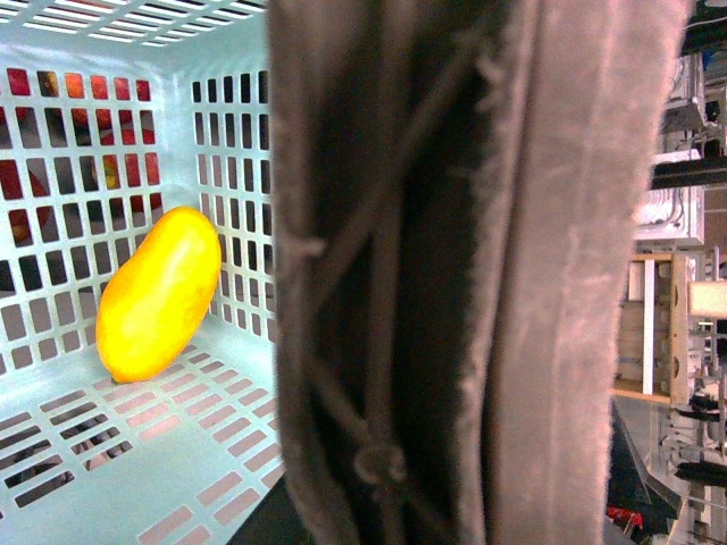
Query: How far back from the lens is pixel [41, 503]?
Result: Close to 213 mm.
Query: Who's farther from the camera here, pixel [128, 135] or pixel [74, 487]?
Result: Pixel [128, 135] sits farther back.
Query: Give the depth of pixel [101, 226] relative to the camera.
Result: 294 mm.
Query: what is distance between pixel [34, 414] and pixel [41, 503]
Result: Somewhere around 65 mm.
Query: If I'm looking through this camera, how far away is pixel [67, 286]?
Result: About 280 mm from the camera.
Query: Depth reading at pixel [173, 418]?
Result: 268 mm from the camera.
